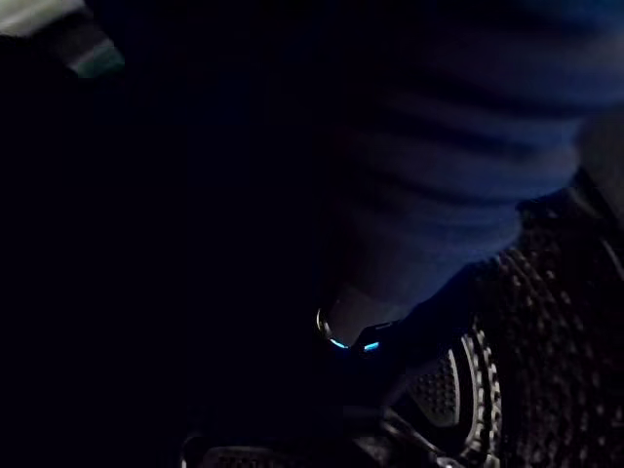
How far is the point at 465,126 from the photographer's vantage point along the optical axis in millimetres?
61

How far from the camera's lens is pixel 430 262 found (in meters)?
0.073

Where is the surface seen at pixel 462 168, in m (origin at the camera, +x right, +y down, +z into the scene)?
(0.031, -0.016, 0.064)

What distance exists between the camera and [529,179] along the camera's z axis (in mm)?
62

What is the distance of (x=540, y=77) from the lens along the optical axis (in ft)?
0.187

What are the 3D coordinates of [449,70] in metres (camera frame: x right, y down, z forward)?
(0.025, -0.033, 0.056)

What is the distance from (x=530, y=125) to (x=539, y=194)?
0.058ft

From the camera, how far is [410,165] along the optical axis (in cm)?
6.7

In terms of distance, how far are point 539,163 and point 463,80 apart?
0.076 feet

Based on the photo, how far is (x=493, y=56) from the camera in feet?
0.174

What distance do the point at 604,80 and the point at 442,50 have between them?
2.9cm

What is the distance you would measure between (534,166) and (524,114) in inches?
0.47

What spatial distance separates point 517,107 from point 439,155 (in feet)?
0.051

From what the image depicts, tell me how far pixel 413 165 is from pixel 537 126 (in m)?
0.023

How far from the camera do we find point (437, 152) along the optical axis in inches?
2.53

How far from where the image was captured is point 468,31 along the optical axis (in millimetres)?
51

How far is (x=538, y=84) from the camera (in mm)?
55

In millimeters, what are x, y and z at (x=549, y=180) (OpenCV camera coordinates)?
(48, -13, 62)
